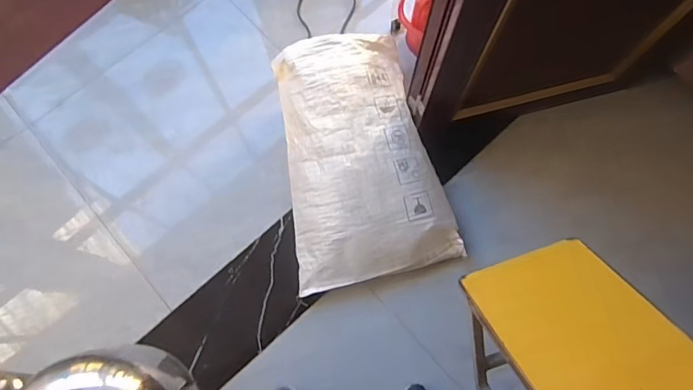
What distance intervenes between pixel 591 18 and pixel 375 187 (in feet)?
3.007

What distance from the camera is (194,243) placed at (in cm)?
146.9

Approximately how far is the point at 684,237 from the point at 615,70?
0.708 m

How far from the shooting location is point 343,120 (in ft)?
4.286

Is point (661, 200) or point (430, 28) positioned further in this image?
point (661, 200)

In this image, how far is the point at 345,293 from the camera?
1.383 metres

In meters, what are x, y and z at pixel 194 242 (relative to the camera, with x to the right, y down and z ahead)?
(-0.487, 0.152, 1.470)

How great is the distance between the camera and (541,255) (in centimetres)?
86.5

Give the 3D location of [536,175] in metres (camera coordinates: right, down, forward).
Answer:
(0.657, -0.066, 1.584)

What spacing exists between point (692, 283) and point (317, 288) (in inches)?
54.97

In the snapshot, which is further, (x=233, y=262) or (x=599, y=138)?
(x=599, y=138)

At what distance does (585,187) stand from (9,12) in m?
2.198

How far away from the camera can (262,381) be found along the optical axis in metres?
1.312

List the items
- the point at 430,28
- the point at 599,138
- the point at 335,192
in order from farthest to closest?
the point at 599,138 > the point at 335,192 > the point at 430,28

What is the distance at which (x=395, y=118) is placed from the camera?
4.335ft

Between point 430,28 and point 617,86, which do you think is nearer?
point 430,28

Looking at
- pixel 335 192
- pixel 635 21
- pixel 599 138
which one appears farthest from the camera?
pixel 599 138

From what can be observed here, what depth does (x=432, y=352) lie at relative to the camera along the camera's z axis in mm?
1352

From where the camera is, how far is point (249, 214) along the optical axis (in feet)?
5.033

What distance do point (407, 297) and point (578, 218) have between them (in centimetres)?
73.8

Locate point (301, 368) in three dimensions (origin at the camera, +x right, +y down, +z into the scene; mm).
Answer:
(-131, 506, 1335)

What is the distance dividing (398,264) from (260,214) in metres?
0.506

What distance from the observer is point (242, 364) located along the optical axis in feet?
4.403
